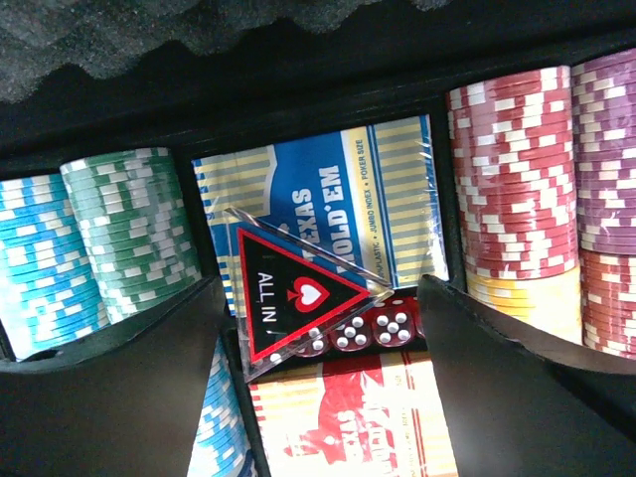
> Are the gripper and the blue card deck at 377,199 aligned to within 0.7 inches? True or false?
False
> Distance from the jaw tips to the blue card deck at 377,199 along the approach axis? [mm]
Approx. 24 millimeters.
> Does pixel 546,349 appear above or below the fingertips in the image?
Below.
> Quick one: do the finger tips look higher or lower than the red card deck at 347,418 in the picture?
Higher.
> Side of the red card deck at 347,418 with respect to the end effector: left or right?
Right.
